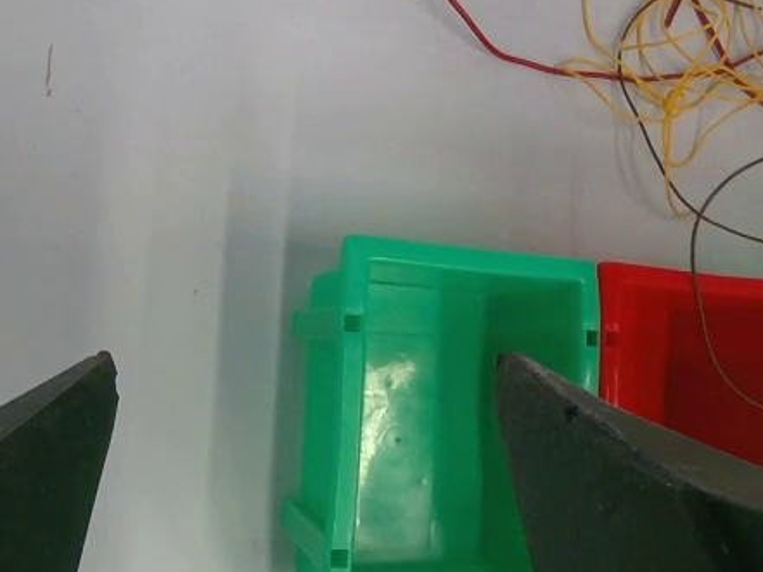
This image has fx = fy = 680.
Measured against the claw, the red bin @ (660, 374) lies right.
Measured sideways from the fingers, the position of the green bin @ (402, 521) is 4.9 centimeters to the right.
